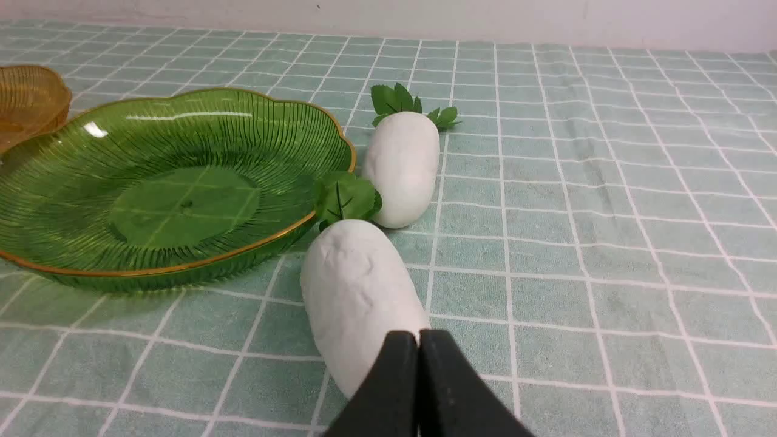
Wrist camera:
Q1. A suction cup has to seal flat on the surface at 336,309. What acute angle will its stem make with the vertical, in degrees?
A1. About 41 deg.

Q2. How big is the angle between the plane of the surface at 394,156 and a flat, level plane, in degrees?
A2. About 14 deg.

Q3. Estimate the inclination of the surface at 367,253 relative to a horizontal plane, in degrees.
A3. About 9 deg.

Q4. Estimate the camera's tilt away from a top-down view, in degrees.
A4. About 55 deg.

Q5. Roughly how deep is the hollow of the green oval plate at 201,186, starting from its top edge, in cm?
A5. About 4 cm.

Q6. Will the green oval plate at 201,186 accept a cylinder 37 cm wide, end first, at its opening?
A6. No.

